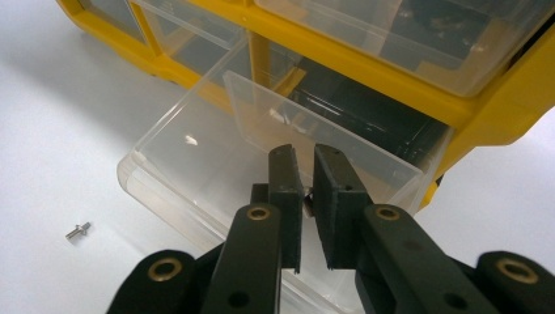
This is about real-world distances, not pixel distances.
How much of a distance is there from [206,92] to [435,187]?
0.479 ft

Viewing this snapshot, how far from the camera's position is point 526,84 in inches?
3.68

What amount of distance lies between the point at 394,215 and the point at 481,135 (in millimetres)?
71

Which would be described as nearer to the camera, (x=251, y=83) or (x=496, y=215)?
(x=251, y=83)

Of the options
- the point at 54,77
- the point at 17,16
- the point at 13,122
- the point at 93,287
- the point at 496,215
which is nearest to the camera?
the point at 93,287

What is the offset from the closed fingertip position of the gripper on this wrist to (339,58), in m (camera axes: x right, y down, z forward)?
(0.021, -0.053, 0.023)

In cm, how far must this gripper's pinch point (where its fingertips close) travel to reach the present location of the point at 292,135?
6.2

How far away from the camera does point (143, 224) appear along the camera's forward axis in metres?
0.22

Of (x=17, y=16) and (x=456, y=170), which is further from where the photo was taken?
(x=17, y=16)

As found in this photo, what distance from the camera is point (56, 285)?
0.20 meters

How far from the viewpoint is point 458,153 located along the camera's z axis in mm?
127

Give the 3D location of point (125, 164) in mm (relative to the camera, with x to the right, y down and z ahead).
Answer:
(-67, 3, 124)

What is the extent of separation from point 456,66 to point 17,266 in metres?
0.29

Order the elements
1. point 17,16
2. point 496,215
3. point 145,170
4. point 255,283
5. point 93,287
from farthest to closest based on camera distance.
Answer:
1. point 17,16
2. point 496,215
3. point 93,287
4. point 145,170
5. point 255,283

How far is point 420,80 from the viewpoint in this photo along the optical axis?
0.12 metres

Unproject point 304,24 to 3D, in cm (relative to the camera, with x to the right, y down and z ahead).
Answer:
(1.3, -6.4, 13.7)

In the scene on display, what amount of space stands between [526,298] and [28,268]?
275 mm

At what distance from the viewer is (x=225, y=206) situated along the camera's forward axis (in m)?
0.22

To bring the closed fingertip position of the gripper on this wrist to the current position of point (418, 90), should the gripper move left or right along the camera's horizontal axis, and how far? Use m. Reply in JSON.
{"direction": "right", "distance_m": 0.053}

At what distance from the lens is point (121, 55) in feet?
0.96

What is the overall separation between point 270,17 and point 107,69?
0.752 feet

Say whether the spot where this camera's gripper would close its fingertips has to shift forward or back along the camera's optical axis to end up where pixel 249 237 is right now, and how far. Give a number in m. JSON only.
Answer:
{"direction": "back", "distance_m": 0.048}

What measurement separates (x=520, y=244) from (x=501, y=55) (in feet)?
0.59

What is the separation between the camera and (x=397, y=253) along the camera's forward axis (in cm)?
5.8

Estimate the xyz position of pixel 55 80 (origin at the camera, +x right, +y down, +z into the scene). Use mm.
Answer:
(-226, -78, 289)

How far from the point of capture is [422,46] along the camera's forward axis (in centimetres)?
11.2
